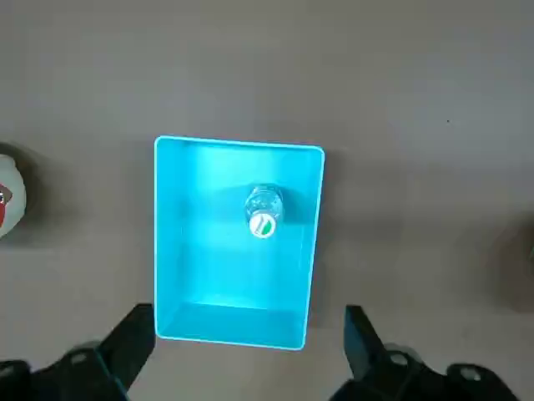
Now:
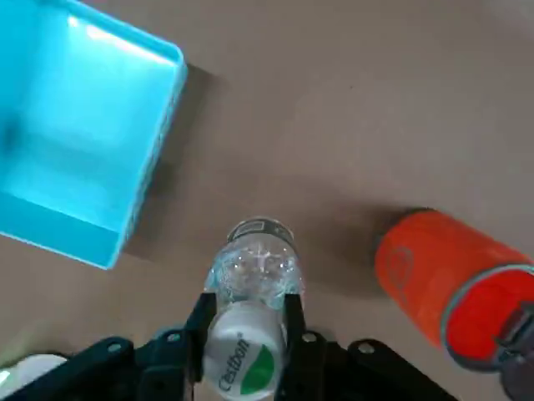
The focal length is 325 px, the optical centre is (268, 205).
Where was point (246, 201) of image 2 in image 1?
[395, 251]
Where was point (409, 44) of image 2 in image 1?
[513, 59]
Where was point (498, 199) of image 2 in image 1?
out of view
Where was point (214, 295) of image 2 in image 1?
on the gripper
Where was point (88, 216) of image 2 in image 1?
[259, 304]
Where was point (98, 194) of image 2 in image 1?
[263, 283]
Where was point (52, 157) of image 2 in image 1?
[220, 263]
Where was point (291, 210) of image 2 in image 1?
[440, 247]
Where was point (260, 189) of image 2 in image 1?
[405, 236]
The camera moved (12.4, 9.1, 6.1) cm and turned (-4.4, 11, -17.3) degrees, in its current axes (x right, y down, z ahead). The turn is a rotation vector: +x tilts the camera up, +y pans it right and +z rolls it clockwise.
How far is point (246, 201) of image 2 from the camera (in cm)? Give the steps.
Match in image 1: (395, 251)
Lens distortion: small
Corrected for the turn = (395, 251) rotated by (4.4, -11, 17.3) degrees = (313, 249)
Disparity in x = 313 - 246 = 67 px
Pixels from centre = 313 - 268 = 45 px
Depth = (focal length * move right - pixels from centre * move ahead) / disparity = (325 * 12.4 - 45 * 6.1) / 67 = (4030 - 274.5) / 67 = 3755.5 / 67 = 56.1 cm
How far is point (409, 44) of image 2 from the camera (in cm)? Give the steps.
Match in image 1: (513, 59)
Lens distortion: small
Corrected for the turn = (513, 59) rotated by (4.4, -11, 17.3) degrees = (463, 113)
Disparity in y = 113 - 44 = 69 px
Pixels from centre = 113 - 205 = -92 px
Depth = (focal length * move down - pixels from centre * move ahead) / disparity = (325 * 9.1 - (-92) * 6.1) / 69 = (2957.5 - (-561.2)) / 69 = 3518.7 / 69 = 51.0 cm
